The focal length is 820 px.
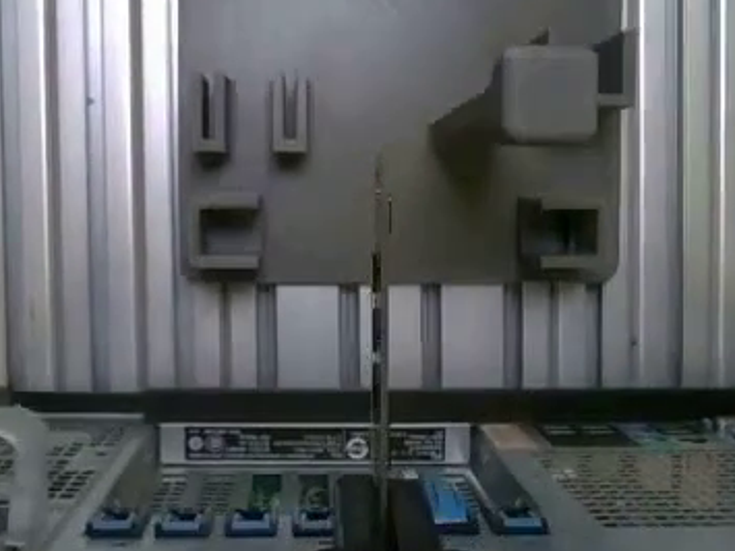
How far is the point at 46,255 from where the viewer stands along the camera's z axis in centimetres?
37.3

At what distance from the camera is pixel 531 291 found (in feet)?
1.300

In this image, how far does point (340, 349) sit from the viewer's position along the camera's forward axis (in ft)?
1.280

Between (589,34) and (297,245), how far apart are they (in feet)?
0.554

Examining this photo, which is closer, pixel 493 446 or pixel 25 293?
pixel 493 446

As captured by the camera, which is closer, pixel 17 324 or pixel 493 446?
pixel 493 446

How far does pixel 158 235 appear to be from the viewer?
0.378 m

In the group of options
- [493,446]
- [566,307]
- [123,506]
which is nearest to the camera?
[123,506]

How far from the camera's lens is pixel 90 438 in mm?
339

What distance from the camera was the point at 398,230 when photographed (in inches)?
15.16

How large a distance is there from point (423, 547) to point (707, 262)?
0.327 m

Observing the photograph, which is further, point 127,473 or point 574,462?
point 574,462

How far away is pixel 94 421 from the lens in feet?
1.197

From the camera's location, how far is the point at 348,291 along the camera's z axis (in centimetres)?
38.9

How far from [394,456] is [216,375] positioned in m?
0.091

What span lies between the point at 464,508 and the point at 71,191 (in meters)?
0.233

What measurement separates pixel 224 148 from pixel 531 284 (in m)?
0.159

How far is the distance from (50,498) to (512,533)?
14.9cm

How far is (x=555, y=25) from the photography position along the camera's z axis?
1.256ft

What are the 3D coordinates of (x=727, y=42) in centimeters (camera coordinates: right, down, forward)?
(17.3, -11.2, 39.8)

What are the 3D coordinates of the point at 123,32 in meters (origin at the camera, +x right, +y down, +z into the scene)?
(-0.114, -0.113, 0.369)

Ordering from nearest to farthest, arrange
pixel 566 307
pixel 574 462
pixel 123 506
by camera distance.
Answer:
pixel 123 506 → pixel 574 462 → pixel 566 307

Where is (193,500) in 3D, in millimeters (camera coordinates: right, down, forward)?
(-63, 81, 293)
